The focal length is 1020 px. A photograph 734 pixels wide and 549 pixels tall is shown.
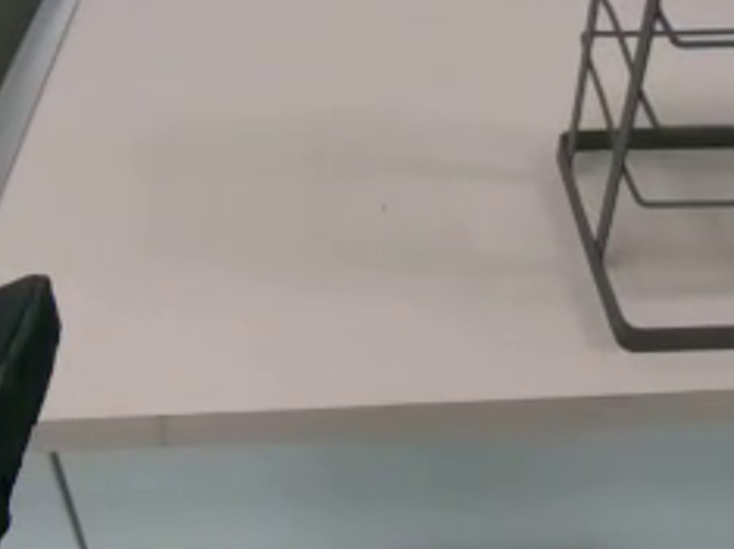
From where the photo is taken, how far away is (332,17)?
647mm

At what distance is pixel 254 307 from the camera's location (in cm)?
41.7

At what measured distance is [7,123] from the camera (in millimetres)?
552

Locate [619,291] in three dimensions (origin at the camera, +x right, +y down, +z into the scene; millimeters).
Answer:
(102, 7, 415)

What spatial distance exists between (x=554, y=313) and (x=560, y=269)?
1.19 inches

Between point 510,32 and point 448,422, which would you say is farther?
point 510,32

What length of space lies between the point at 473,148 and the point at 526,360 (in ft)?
0.533

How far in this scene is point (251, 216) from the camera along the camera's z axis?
1.554 ft

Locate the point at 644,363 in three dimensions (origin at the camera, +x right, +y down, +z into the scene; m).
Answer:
(0.105, 0.034, 0.385)

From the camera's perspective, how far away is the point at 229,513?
0.395m

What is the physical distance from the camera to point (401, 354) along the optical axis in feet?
1.284

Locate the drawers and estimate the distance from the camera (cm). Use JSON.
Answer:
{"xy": [632, 510], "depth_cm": 42.0}

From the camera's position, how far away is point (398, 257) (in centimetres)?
44.3

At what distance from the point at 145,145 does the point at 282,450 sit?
215mm

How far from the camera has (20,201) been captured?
490 mm

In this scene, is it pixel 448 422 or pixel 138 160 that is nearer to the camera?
pixel 448 422

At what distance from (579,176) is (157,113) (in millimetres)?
225
